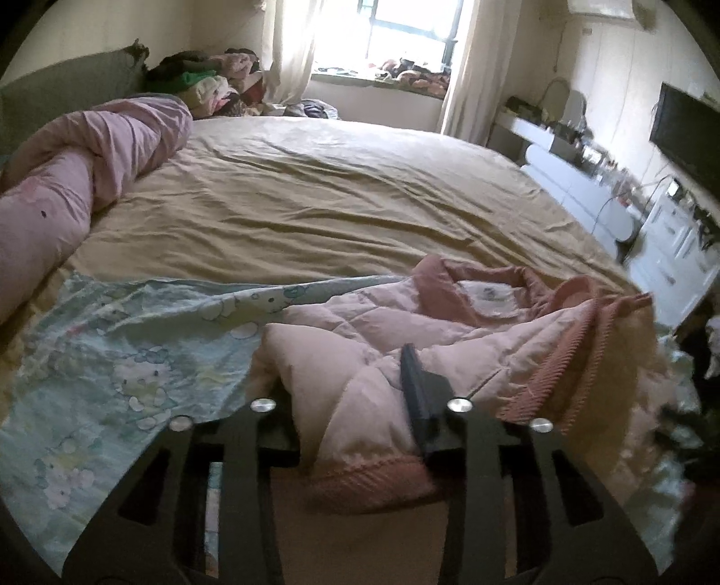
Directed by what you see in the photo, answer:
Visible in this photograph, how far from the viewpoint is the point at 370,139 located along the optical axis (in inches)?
37.69

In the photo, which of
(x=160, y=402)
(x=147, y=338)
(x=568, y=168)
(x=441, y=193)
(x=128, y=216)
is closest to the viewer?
(x=160, y=402)

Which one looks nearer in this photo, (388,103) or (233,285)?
(233,285)

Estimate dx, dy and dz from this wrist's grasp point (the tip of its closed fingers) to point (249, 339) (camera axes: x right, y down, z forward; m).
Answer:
(-0.128, 0.024, 0.168)

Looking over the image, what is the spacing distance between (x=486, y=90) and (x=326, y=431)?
2.72 metres

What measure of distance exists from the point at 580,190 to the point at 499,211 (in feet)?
4.04

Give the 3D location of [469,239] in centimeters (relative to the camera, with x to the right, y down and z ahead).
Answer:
(20.8, -9.2, 49.4)

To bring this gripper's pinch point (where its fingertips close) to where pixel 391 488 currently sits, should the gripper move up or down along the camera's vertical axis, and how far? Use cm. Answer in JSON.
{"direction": "down", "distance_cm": 2.8}

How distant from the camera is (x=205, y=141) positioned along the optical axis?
80.4 cm

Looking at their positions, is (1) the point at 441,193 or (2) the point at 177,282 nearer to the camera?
(2) the point at 177,282

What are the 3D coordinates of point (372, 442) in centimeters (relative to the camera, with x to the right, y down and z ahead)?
(0.4, 5.0, 8.0)

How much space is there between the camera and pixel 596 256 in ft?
1.93

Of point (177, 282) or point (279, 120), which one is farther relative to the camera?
point (279, 120)

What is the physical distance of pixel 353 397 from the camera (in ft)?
0.31

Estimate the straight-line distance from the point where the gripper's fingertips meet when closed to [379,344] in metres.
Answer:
0.10

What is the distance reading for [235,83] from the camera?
127.2 centimetres

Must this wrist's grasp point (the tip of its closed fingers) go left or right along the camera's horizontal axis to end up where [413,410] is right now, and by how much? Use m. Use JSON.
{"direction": "right", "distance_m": 0.018}

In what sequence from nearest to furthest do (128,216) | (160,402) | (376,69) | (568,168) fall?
(160,402) < (128,216) < (568,168) < (376,69)

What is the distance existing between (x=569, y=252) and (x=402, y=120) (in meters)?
2.10

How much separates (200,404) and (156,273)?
0.23 metres

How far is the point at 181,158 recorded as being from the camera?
0.68 meters

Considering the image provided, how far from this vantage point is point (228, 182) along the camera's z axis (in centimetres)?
57.6

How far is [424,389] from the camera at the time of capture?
0.295ft

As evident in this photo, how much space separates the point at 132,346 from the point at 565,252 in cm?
87.9

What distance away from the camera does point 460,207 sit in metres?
0.60

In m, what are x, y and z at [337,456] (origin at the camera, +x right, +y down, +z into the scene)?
(-0.007, 0.055, 0.078)

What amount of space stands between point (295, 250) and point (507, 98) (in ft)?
8.85
